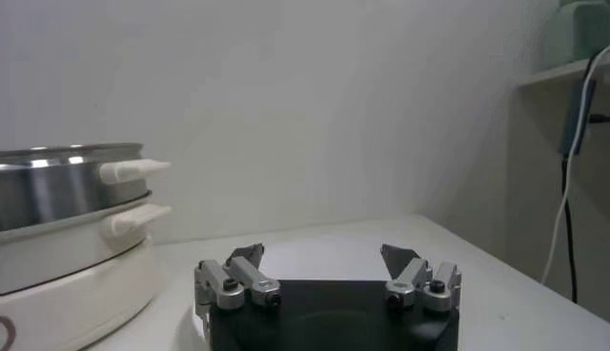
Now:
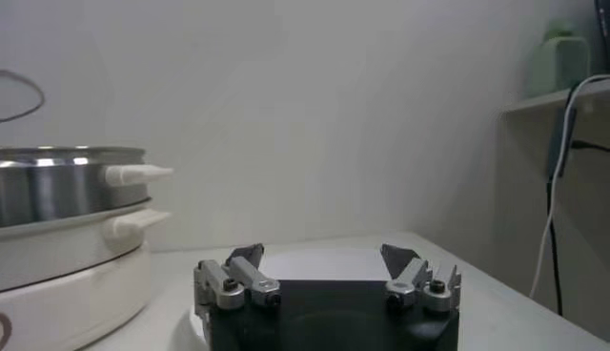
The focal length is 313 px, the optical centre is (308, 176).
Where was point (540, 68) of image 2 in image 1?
[556, 37]
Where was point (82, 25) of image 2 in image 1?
[74, 15]
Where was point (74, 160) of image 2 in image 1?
[69, 160]
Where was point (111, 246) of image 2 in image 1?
[112, 244]
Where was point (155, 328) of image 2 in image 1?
[161, 322]
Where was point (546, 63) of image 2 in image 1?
[563, 31]
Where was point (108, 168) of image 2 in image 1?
[101, 166]
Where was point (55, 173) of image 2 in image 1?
[50, 173]
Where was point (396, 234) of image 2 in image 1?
[402, 217]
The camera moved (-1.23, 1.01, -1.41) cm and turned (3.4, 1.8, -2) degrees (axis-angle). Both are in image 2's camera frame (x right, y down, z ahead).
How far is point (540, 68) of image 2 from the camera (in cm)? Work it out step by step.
Match in image 1: (556, 37)
Lens distortion: small
Without the rotation = (556, 37) rotated by (-3.4, -1.8, 2) degrees = (539, 70)
Shift in y = 70 - 68 = 2 px, too small to triangulate
Depth by eye ~ 75.8 cm
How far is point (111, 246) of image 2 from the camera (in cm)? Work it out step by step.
Match in image 1: (112, 244)
Lens distortion: small
Without the rotation = (112, 244) rotated by (-3.4, -1.8, 2) degrees = (92, 258)
Shift in x = 92 - 111 = -19 px
Pixels from centre = 92 - 308 = -216 px
Depth = (focal length * move right - pixels from centre * move ahead) / shift = (313 * (-1.23) - (-216) * (-1.41)) / (-19) = (-384.99 - 304.56) / (-19) = -689.55 / (-19) = 36.3 cm
